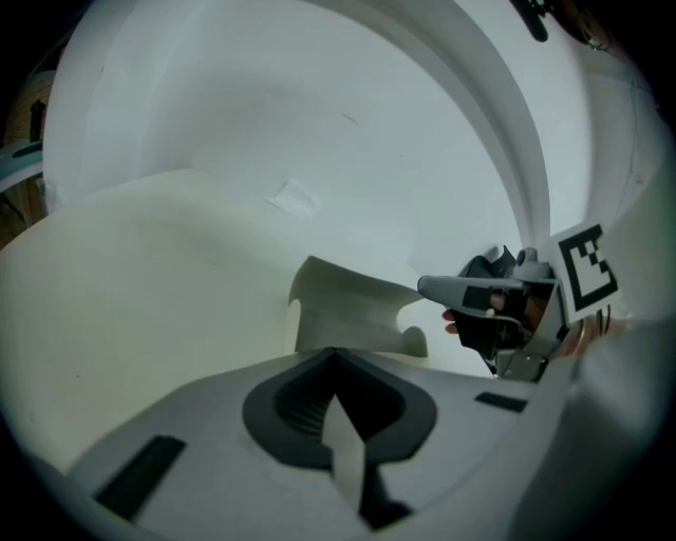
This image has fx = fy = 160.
**More than 110 millimeters between the camera and point column 228, row 212?**
yes

**How far away does point column 371, row 205 sit from the point where this was shot? Use mm. Digits only.**
465

**Point column 264, row 295 is how far from the camera? Use mm. Digits only.**
149

**How far away does point column 290, row 145 sit from the point where this was shot? Use mm. Digits only.**
332

